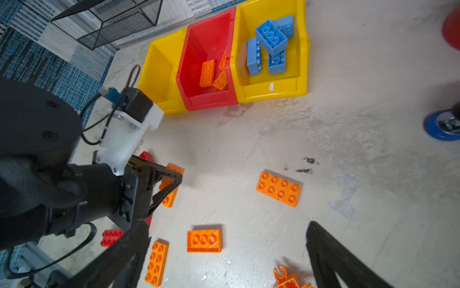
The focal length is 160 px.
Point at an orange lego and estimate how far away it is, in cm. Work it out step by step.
Pixel: (273, 186)
Edges: (274, 198), (283, 179)
Apparent span = sqrt((283 - 274)^2 + (198 - 179)^2) = 21 px
True span: about 3.1 cm
Depth = focal length * true span / apparent span = 160 * 3.1 / 21 = 23.6 cm
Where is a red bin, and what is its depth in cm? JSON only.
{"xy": [209, 34], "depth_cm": 37.6}
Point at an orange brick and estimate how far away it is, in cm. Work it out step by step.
Pixel: (206, 78)
Edges: (205, 87), (209, 60)
Apparent span = sqrt((209 - 205)^2 + (87 - 60)^2) = 27 px
True span: about 6.8 cm
Depth = focal length * true span / apparent span = 160 * 6.8 / 27 = 40.3 cm
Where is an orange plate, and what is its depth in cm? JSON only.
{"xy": [168, 204], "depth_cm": 32.7}
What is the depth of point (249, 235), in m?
0.261
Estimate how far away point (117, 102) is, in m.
0.181
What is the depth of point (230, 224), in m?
0.278
